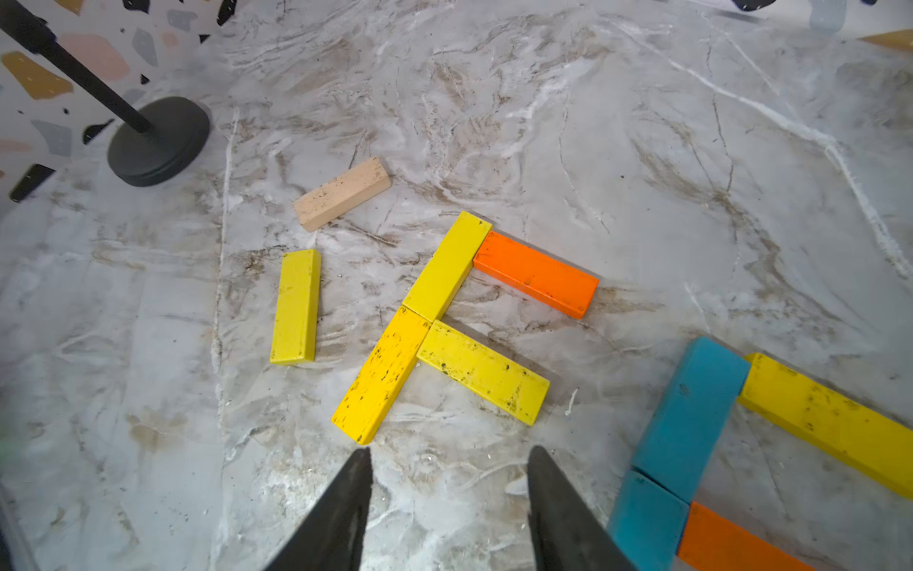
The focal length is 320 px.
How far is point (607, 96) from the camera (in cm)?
30.9
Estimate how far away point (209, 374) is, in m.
0.264
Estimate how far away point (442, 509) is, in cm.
20.5
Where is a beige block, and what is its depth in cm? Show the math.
Location: (341, 193)
Edges: (298, 219), (385, 169)
Span in the image = √((385 - 298)² + (219 - 169)²) = 100 px
Real span ≈ 9.0 cm
Distance from the camera = focal length · real span / span in the image = 320 · 9.0 / 100 = 28.8 cm
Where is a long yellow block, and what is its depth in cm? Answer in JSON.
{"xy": [825, 420], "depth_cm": 18.1}
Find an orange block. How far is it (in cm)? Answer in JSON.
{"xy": [731, 544], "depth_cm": 16.9}
